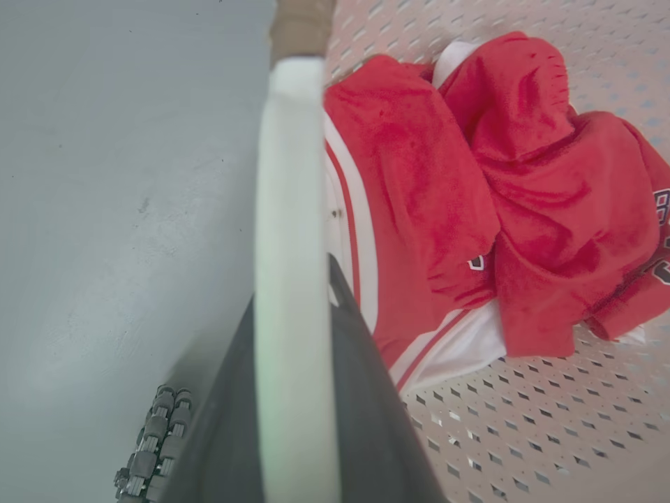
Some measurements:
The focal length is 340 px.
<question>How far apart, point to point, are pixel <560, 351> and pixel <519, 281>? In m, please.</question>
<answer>Around 0.064 m.</answer>
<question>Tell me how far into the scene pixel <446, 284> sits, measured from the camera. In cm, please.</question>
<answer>It's 26.8 cm away.</answer>
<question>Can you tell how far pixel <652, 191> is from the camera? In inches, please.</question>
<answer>Roughly 9.2 in.</answer>
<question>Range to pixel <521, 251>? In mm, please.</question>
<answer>Approximately 258 mm.</answer>
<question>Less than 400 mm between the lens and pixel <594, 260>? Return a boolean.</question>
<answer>True</answer>
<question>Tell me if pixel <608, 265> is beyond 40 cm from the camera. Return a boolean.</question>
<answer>False</answer>
